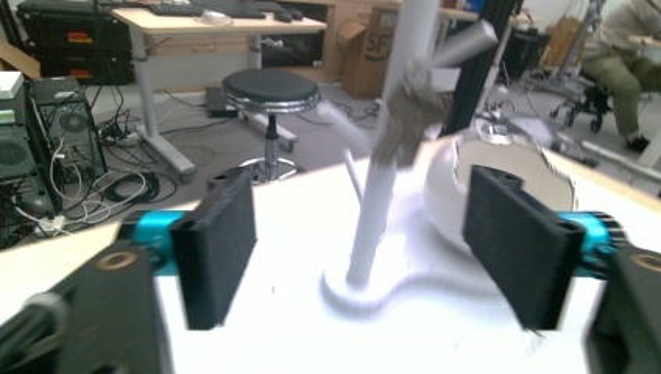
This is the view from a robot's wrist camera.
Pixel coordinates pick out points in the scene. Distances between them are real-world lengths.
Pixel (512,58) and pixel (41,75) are 4.1 m apart.
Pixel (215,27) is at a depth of 1.2 m.
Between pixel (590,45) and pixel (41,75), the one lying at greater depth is pixel (590,45).
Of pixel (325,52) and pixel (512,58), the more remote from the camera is pixel (512,58).
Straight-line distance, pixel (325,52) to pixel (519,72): 2.3 m.
